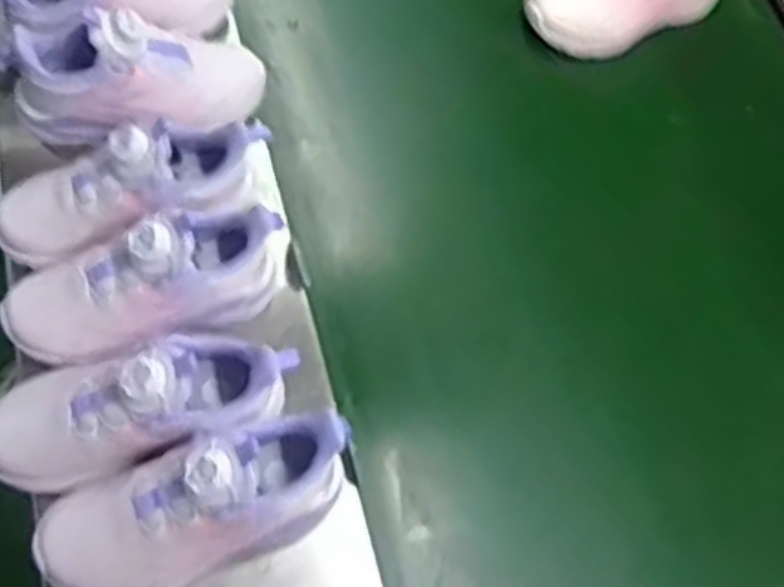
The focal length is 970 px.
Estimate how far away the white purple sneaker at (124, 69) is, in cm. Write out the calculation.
Edge pixels: (13, 93), (262, 63)
Real size across the line of sight ≈ 21.2 cm
Apparent size = sqrt((262 - 13)^2 + (93 - 63)^2) = 251 px
Distance from the camera = focal length * real size / apparent size = 970 * 21.2 / 251 = 81.9 cm
